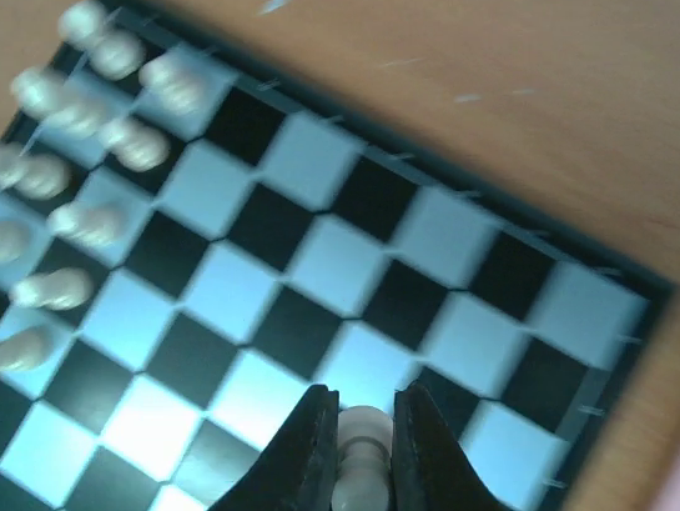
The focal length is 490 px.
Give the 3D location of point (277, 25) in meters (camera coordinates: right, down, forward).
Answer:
(-0.029, -0.108, 0.227)

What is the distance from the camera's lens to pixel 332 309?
0.200m

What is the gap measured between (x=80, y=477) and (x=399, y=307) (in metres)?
0.147

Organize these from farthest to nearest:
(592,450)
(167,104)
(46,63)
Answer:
1. (46,63)
2. (167,104)
3. (592,450)

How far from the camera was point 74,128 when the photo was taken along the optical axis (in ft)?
0.671

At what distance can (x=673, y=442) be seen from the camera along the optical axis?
19.7cm

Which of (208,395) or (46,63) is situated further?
(46,63)

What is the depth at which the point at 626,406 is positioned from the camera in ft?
0.655

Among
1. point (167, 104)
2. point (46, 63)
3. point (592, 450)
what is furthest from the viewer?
point (46, 63)

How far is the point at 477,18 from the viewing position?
0.715ft

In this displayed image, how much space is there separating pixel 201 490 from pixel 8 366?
8.8 centimetres

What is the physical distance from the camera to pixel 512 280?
0.638 feet

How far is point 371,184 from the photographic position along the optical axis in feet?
0.664

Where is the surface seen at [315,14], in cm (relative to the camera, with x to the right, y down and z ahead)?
(-1.2, -11.3, 22.6)

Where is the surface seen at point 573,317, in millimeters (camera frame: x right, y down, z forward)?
(93, 25, 191)

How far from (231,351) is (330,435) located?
0.128 meters

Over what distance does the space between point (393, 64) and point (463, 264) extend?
97 mm

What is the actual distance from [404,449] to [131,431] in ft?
0.556

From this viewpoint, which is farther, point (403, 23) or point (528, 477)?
point (403, 23)

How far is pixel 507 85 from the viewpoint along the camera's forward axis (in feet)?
0.703

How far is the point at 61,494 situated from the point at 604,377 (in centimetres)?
22.4

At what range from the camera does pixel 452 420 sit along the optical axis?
0.193 metres

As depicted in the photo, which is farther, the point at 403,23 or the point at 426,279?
the point at 403,23
